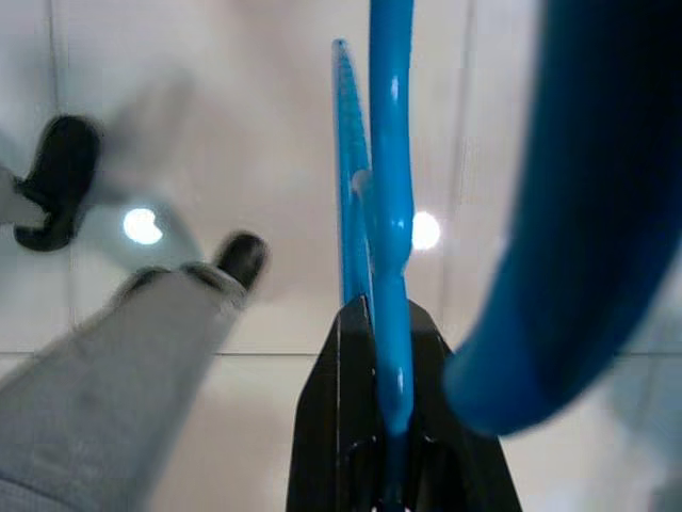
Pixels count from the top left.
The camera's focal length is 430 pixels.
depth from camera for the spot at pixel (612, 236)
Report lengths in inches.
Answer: about 3.0 inches
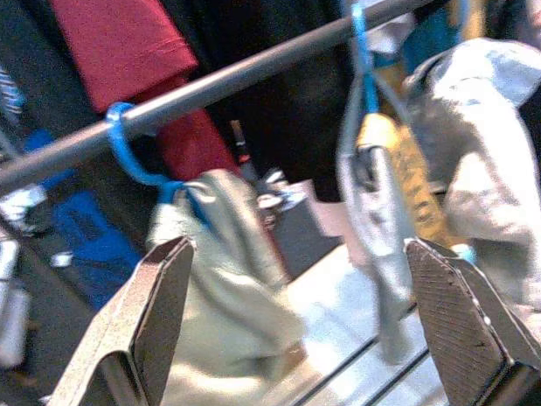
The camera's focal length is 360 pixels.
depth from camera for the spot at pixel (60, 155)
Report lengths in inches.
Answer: about 7.8 inches
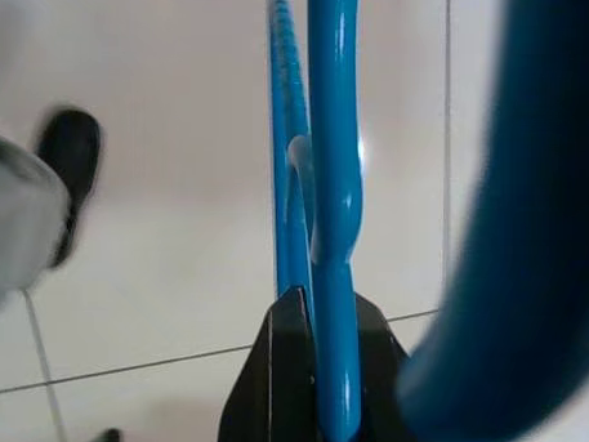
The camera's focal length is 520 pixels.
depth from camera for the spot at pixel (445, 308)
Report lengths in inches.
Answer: about 2.6 inches
